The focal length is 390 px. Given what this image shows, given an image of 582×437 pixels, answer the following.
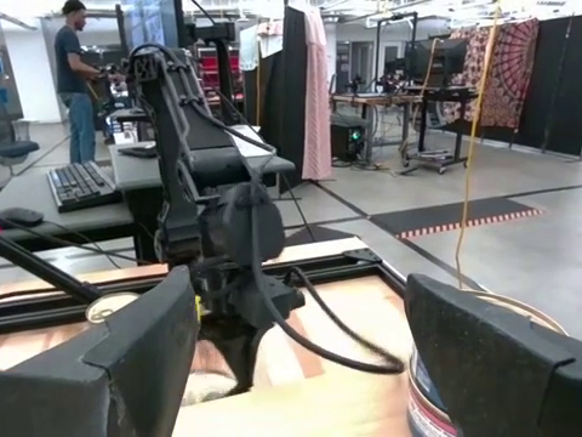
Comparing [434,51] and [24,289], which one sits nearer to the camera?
[24,289]

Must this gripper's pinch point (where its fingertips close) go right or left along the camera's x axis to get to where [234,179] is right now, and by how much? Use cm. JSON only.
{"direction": "left", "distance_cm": 6.9}

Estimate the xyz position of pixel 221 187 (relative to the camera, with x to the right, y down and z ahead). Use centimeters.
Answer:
(-7.8, -3.5, 43.7)

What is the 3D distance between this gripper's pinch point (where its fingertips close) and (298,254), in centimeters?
73.4

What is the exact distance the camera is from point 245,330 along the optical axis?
1.474 ft

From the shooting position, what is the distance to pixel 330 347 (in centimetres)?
58.4

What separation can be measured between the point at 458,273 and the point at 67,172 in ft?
7.264

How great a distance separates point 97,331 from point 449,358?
71 mm

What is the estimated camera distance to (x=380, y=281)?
0.763 m

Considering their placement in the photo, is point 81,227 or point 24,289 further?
point 81,227

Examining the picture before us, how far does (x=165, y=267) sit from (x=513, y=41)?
5915 mm

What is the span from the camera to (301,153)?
3809 mm

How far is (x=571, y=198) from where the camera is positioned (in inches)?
149.61

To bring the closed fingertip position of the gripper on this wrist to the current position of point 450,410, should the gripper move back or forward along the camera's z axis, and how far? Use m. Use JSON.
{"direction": "back", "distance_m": 0.024}

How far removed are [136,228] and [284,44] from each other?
9.562 ft

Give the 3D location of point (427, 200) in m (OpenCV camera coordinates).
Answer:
(1.286, -0.166, 3.798)

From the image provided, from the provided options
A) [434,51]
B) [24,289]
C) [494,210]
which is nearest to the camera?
[24,289]

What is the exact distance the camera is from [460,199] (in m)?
3.816

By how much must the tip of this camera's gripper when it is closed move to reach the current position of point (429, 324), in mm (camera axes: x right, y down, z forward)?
(28, 6, -17)

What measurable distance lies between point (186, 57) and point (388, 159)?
16.194 feet

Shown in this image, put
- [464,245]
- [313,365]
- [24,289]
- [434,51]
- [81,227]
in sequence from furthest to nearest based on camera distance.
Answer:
[434,51] > [464,245] > [81,227] > [24,289] > [313,365]

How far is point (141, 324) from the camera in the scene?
0.072 metres

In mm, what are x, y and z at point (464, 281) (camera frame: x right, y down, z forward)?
(1046, 377, 2424)

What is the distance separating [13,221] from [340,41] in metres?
5.264

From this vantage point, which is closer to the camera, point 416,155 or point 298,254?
point 298,254

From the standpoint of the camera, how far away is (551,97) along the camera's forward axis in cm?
510.0

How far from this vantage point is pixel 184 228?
0.632m
